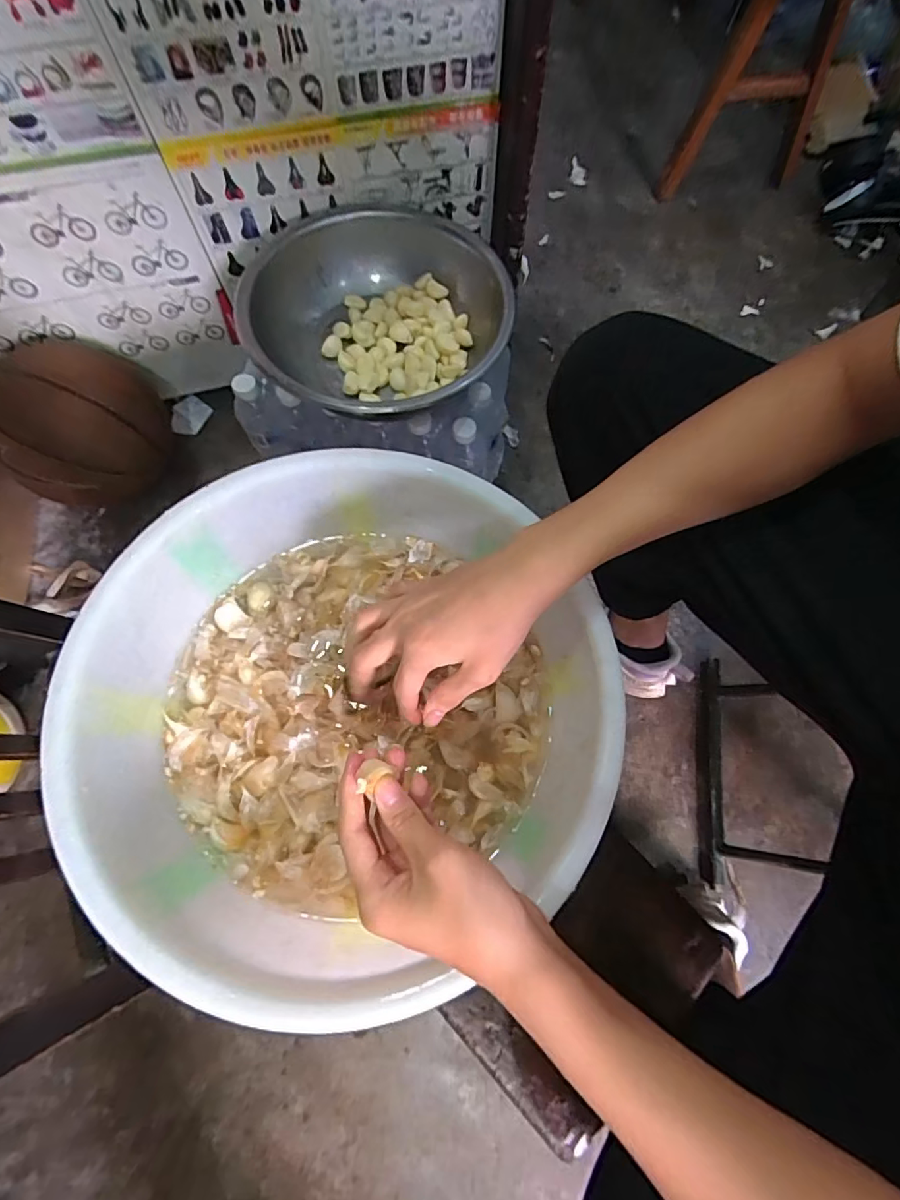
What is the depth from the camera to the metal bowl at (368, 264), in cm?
71.1
